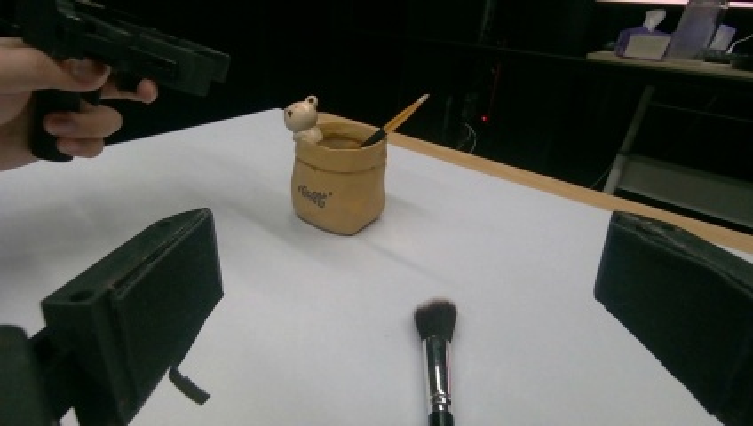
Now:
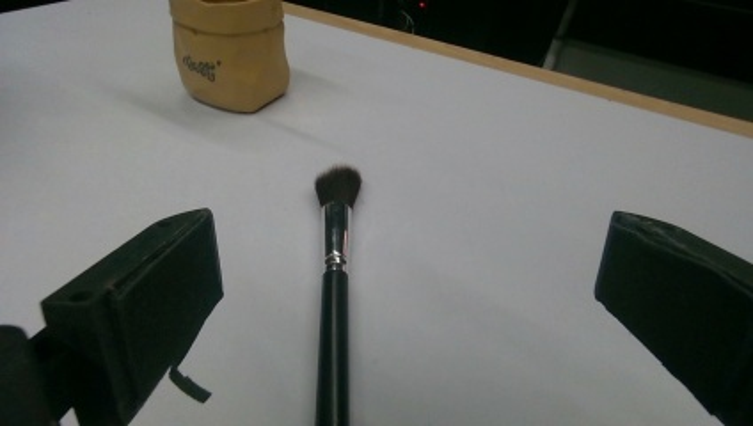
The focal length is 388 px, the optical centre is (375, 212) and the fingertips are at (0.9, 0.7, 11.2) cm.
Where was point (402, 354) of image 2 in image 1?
out of view
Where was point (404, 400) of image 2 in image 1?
out of view
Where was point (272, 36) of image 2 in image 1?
[377, 173]
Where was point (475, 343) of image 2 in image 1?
out of view
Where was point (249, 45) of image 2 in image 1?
[358, 181]
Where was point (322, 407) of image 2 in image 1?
out of view
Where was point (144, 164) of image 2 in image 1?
[259, 279]
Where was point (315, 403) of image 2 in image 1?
out of view
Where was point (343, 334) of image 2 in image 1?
out of view
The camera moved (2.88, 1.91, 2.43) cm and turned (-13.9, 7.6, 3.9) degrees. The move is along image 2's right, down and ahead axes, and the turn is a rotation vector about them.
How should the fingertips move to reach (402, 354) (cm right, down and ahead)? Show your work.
Same point in image 1: out of view, so can't triangulate
Estimated depth ≈ 15.7 cm
Right of the camera = (x − centre x) × depth ÷ focal length = (402 − 375) × 15.7 ÷ 388 = 1.1 cm
Down from the camera = (y − centre y) × depth ÷ focal length = (354 − 212) × 15.7 ÷ 388 = 5.7 cm
Offset = (right, down, depth) − fingertips = (1.1, 5.7, 15.7) − (0.9, 0.7, 11.2) = (0.2, 5.0, 4.5) cm
Is that point where the fingertips would close? no
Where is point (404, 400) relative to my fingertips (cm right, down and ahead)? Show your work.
Same point in image 1: out of view, so can't triangulate
Estimated depth ≈ 14.3 cm
Right of the camera = (x − centre x) × depth ÷ focal length = (404 − 375) × 14.3 ÷ 388 = 1.1 cm
Down from the camera = (y − centre y) × depth ÷ focal length = (400 − 212) × 14.3 ÷ 388 = 6.9 cm
Offset = (right, down, depth) − fingertips = (1.1, 6.9, 14.3) − (0.9, 0.7, 11.2) = (0.2, 6.2, 3.1) cm
Is that point where the fingertips would close? no
